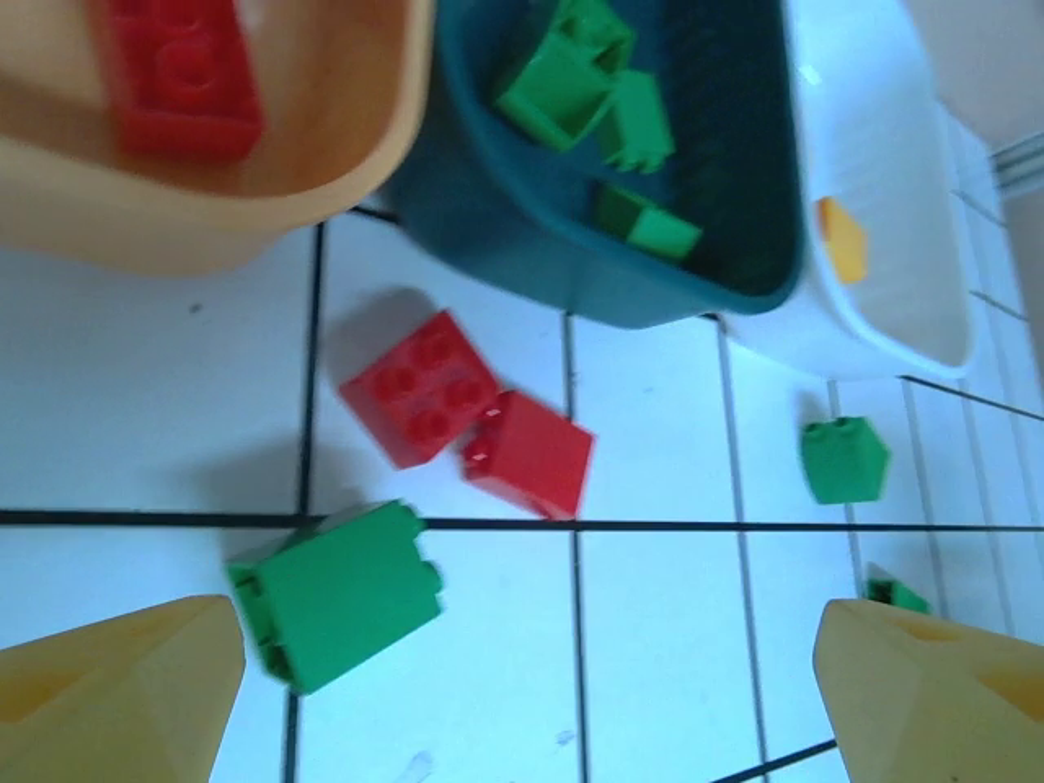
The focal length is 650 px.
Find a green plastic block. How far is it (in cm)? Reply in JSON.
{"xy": [349, 588], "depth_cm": 15.2}
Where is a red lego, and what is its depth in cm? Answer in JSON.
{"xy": [429, 387], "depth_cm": 19.1}
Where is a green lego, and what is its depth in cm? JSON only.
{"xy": [625, 212], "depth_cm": 25.4}
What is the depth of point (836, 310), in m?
0.26
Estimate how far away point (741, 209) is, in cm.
26.9
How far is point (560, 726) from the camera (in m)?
0.21
